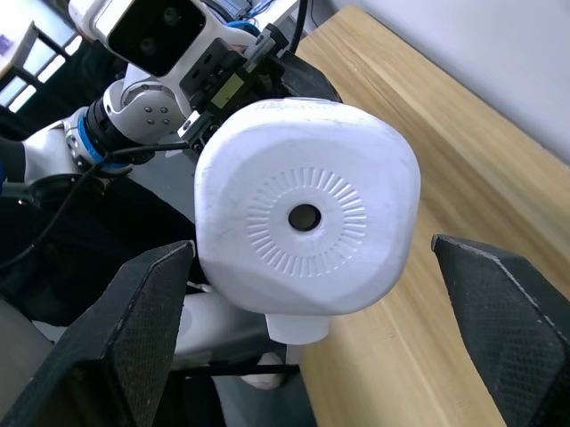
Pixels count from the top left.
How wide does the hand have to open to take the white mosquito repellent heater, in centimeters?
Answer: Roughly 6 cm.
